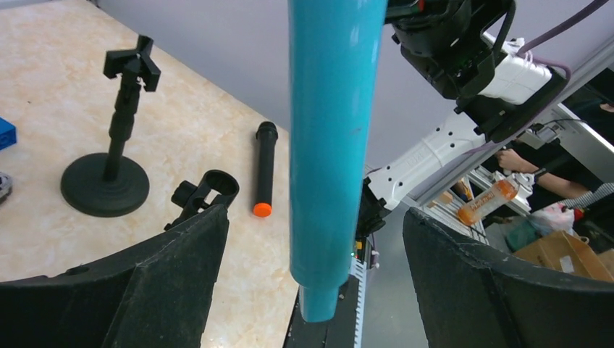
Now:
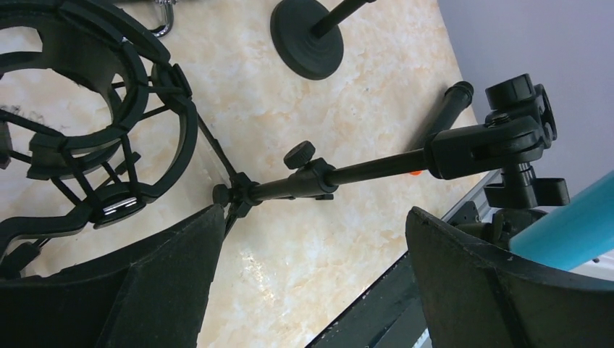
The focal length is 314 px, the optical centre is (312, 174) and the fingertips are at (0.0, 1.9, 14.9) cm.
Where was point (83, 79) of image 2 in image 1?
out of view
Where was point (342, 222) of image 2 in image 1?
[232, 294]
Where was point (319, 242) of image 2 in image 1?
[222, 325]
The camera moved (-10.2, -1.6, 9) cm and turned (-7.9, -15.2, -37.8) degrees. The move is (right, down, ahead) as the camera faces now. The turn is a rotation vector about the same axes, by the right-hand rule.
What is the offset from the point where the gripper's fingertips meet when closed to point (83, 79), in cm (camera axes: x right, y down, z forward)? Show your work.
Same point in image 1: out of view, so can't triangulate
Estimated depth ~ 13.1 cm
Right of the camera ~ -9.7 cm
Down from the camera ~ -4.0 cm
From the fingertips = (right, down, depth) - fingertips = (-9.7, -4.0, 13.1) - (0.0, 1.9, 14.9) = (-9.7, -5.9, -1.8) cm
Would closing now pinch that exact spot? no
